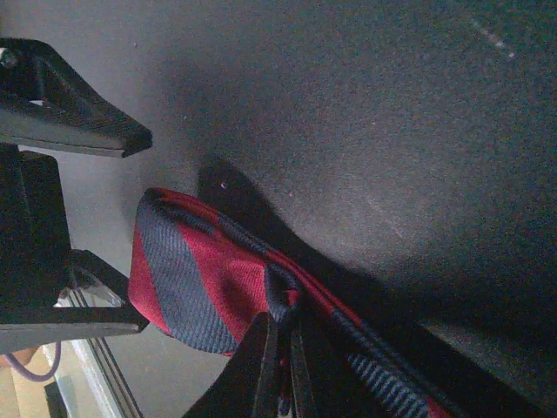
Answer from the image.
> I'm trying to tell which is farther from the camera, point (x=119, y=376) or point (x=245, y=57). Reply in plain English.
Measured from the camera, the farther of point (x=119, y=376) and point (x=245, y=57) is point (x=119, y=376).
> Depth of point (x=484, y=283) from the viewer? Reply in plain English.
Point (x=484, y=283) lies at roughly 6.3 centimeters from the camera.
> Is point (x=195, y=232) further away from the camera than point (x=410, y=198)?
Yes
> Work out how far point (x=358, y=195) is from the camera's viewpoint. Reply in plain English.
From the viewpoint of this photo, point (x=358, y=195) is 8.0 centimeters away.
> Between point (x=119, y=376) and point (x=245, y=57), how far is it? Reply in plain English.
From point (x=245, y=57) to point (x=119, y=376) it is 29.5 centimeters.
> How far does point (x=391, y=386) lie from the point of view of this shot? Reply in plain English.
The camera is separated from point (x=391, y=386) by 6.9 centimeters.
